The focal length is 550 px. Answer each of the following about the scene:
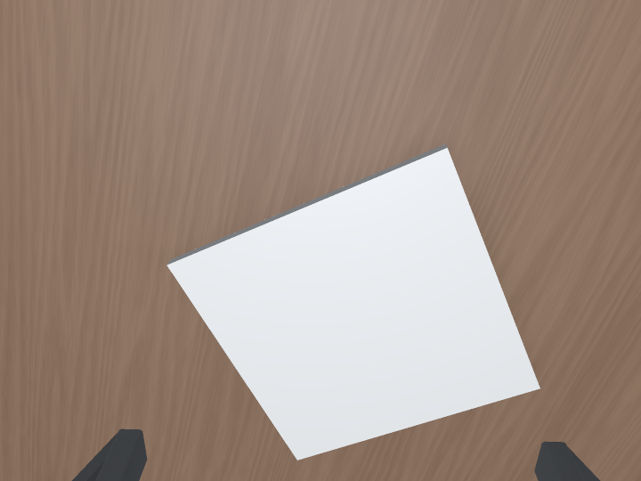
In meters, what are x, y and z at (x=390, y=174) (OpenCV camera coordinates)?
(0.023, -0.022, 0.179)

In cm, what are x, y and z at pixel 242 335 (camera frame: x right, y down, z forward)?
(-3.0, 3.7, 21.2)

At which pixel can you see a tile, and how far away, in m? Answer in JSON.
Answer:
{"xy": [362, 308], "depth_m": 0.204}

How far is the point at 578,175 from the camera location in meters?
0.18

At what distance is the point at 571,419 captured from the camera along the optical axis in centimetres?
22.7

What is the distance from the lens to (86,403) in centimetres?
23.9

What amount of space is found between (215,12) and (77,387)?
16.5 centimetres

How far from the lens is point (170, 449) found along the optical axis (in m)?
0.25

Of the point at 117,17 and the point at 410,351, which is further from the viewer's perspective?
the point at 410,351

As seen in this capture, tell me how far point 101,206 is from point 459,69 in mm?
130

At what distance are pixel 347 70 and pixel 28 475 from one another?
24.0 centimetres

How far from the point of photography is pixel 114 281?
0.21m

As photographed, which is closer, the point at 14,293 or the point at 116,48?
the point at 116,48

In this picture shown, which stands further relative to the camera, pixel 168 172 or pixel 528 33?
pixel 168 172

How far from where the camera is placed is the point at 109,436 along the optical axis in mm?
247

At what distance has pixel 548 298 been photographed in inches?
7.94

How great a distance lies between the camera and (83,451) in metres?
0.25

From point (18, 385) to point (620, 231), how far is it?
24.7 cm
